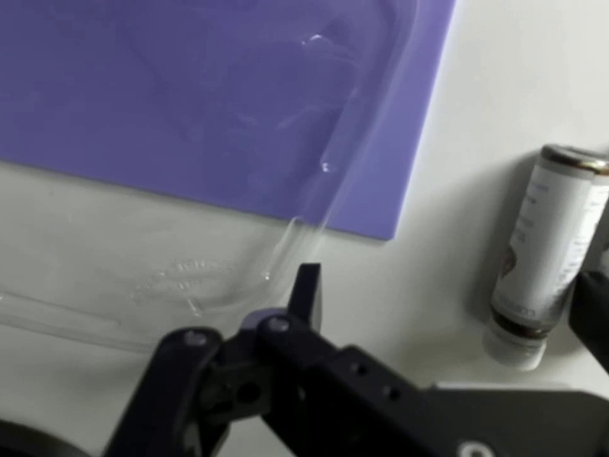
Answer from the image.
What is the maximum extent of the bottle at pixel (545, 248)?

7.7 centimetres

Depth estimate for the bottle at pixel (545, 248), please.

14.8 centimetres

